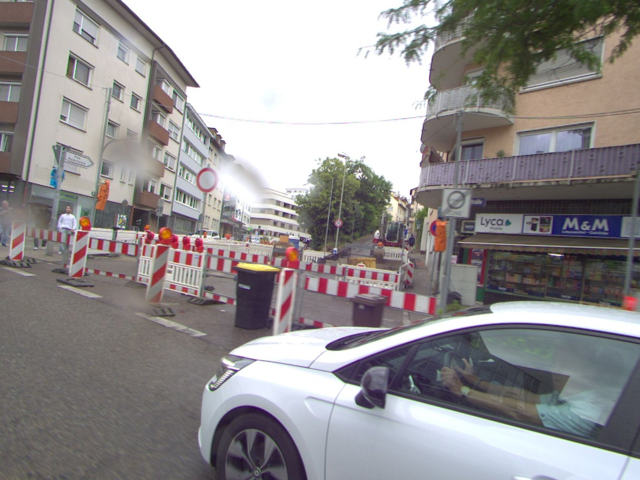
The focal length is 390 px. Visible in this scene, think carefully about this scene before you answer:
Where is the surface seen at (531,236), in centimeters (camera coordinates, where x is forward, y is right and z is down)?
(1354, 739, -12)

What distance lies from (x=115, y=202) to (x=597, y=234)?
3180 cm

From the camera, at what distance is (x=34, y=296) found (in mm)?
7351

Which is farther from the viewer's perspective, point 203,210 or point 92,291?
point 203,210

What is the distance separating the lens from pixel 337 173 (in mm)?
40593

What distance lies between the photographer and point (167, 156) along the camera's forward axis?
39.6m

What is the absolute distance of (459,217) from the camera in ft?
26.2

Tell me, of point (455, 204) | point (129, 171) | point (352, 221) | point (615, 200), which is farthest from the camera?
point (352, 221)

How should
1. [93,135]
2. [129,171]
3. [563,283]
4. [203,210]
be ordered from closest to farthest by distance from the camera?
[563,283] → [93,135] → [129,171] → [203,210]

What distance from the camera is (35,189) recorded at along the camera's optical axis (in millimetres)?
25330

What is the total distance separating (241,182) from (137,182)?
4647cm

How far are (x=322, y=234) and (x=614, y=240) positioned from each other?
31843mm

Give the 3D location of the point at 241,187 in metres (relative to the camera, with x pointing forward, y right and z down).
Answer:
(80.60, -15.84, -10.19)

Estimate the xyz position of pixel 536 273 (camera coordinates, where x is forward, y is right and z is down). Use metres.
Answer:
(15.00, 8.40, 1.24)

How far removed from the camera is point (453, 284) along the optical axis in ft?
41.0

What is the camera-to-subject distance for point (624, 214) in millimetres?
11686

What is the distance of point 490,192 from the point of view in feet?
44.9

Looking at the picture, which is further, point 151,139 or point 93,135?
point 151,139

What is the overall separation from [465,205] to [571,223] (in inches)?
276

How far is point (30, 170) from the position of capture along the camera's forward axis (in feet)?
80.9

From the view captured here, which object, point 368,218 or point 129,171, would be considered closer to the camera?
point 129,171

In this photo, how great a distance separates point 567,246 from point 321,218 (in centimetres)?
2903

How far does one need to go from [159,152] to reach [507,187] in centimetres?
3265
